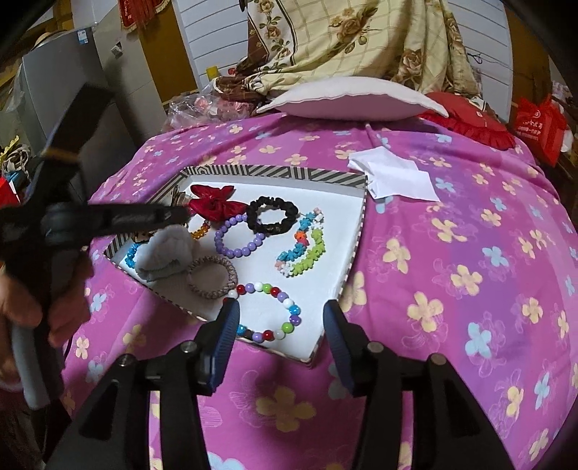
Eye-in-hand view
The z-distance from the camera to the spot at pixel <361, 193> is 27 centimeters.
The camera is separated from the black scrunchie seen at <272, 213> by 29 centimeters.
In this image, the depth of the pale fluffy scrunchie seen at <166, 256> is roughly 23 centimeters.
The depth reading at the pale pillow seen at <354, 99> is 37 centimeters.
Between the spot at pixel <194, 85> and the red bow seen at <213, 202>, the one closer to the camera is the red bow seen at <213, 202>.
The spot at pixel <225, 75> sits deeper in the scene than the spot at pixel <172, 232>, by 67 centimeters.
